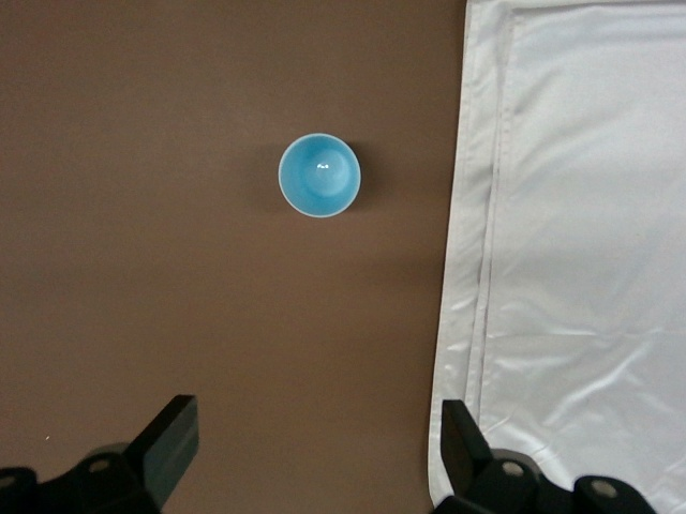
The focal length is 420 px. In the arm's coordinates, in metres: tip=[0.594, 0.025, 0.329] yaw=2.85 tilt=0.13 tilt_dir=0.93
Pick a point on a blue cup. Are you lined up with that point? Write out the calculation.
Blue cup: pixel (319, 179)
Spot straight below the gripper: (350, 255)
Error right in the image ~ -0.032 m
Error up in the image ~ 0.087 m
Image right, in the arm's axes = (cos(yaw), sin(yaw)) = (cos(2.85), sin(2.85)) = (-0.958, 0.287)
Image up, in the arm's axes = (-sin(yaw), cos(yaw)) = (-0.287, -0.958)
Move = error right * image right + error up * image up = -0.032 * (-0.958, 0.287) + 0.087 * (-0.287, -0.958) = (0.006, -0.093) m
Goal = tip + move = (0.594, 0.025) + (0.006, -0.093) = (0.600, -0.068) m
Distance to move = sqrt(0.006**2 + (-0.093)**2) = 0.093 m
Lined up (within 0.02 m)? 0.093 >= 0.02, so no
